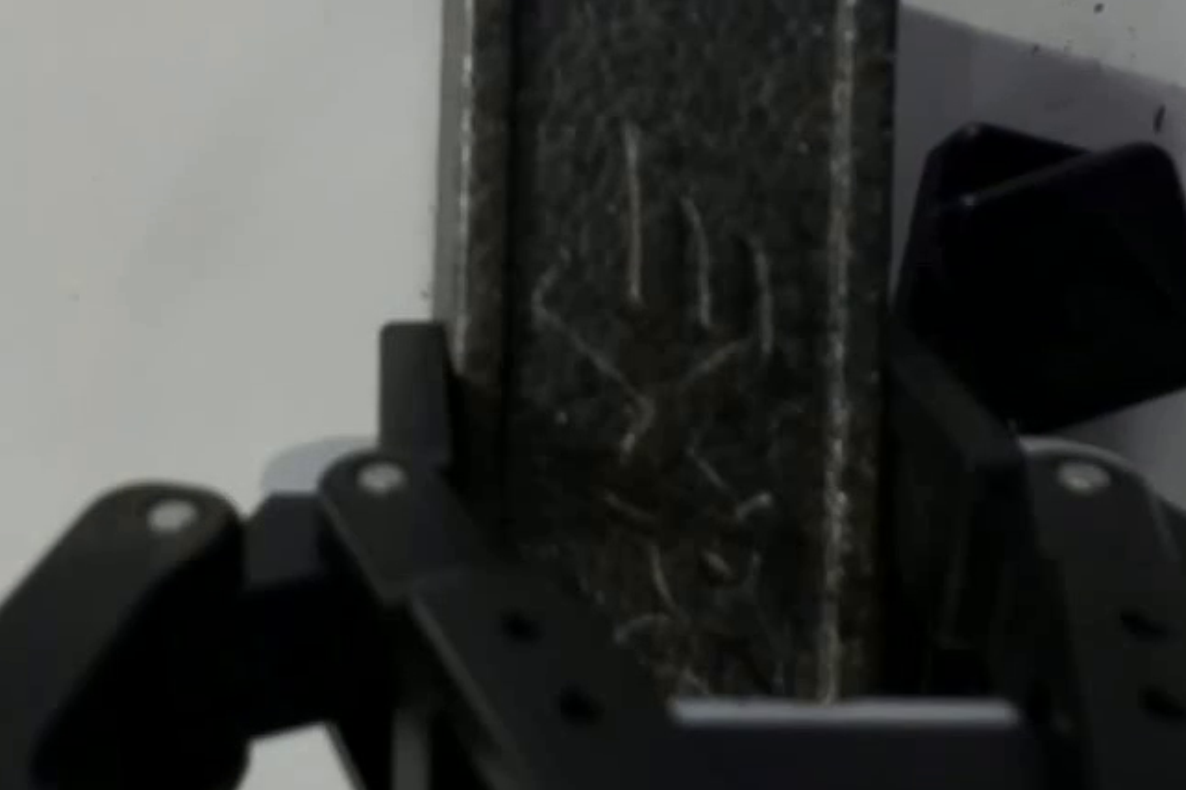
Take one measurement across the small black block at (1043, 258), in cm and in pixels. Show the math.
Physical size: about 3.9 cm
Opposite edges: (1010, 132), (1087, 419)
Apparent size = sqrt((1087 - 1010)^2 + (419 - 132)^2) = 297 px
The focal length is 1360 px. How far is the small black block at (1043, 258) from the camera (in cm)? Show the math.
Depth = focal length * physical size / apparent size = 1360 * 3.9 / 297 = 17.9 cm
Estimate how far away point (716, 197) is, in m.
0.151
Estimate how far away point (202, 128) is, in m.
0.179
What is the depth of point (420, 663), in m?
0.098
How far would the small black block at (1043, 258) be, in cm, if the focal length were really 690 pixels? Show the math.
Depth = focal length * physical size / apparent size = 690 * 3.9 / 297 = 9.1 cm
